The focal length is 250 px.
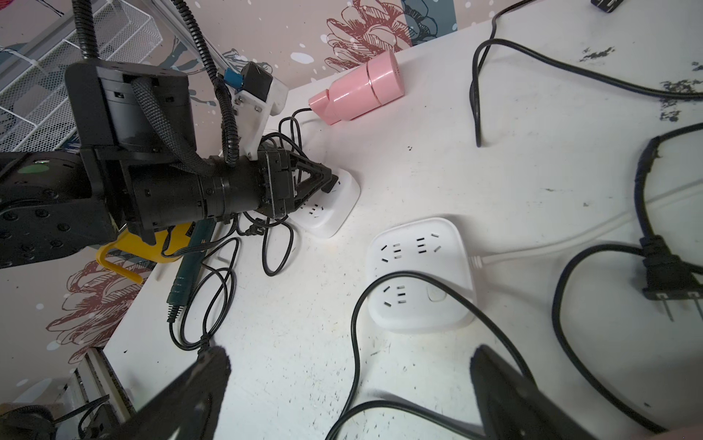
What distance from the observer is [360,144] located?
0.416 metres

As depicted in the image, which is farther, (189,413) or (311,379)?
(311,379)

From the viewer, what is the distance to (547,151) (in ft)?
0.836

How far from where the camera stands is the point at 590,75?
0.858 feet

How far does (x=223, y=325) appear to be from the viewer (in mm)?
377

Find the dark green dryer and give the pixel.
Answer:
(190, 262)

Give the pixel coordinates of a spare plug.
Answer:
(670, 283)

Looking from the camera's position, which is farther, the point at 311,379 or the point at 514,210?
the point at 311,379

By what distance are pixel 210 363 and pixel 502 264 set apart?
23.6cm

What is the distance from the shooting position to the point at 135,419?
0.062 metres

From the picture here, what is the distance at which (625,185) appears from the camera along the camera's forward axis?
0.209 meters

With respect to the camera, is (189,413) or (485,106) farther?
(485,106)

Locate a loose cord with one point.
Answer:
[355,339]

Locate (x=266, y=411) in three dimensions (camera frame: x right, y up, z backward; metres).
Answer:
(-0.093, -0.202, -0.275)

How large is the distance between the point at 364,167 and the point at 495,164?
0.179m

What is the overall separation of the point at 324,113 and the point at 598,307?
43.1 centimetres

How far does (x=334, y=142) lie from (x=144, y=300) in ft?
1.712

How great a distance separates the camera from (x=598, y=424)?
0.516 ft

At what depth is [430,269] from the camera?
227 millimetres

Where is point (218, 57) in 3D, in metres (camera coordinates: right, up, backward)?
(-0.380, 0.429, -0.711)
